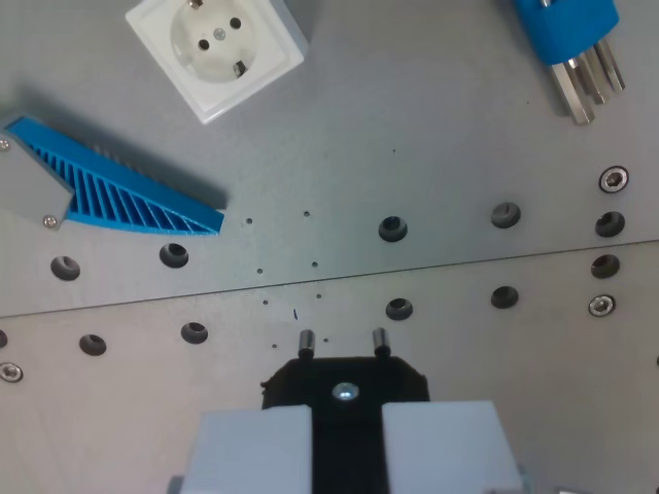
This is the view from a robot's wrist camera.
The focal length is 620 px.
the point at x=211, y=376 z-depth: 17.6in
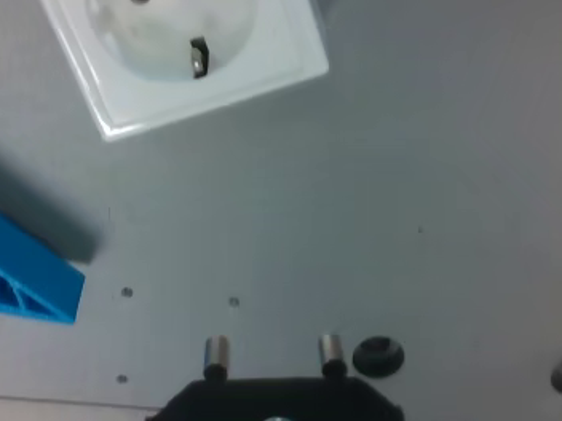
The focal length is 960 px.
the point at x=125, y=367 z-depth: 13.3in
